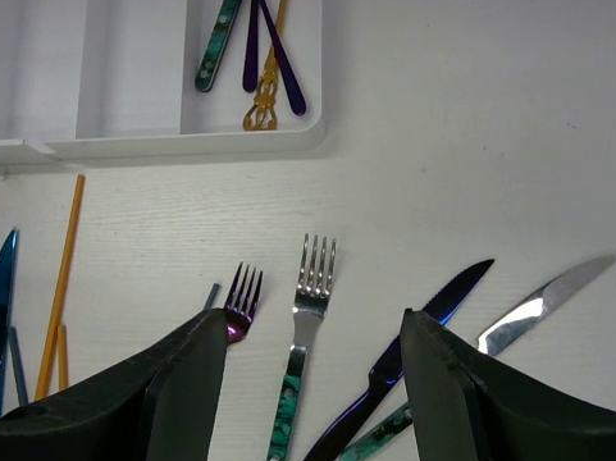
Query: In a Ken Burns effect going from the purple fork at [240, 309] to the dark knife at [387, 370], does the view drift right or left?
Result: right
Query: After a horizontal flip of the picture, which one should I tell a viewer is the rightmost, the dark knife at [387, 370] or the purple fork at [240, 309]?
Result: the purple fork
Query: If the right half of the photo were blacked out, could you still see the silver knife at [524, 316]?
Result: no
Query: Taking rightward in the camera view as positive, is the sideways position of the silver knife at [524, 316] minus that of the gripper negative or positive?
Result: positive
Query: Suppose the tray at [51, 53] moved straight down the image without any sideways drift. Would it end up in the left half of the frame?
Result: yes
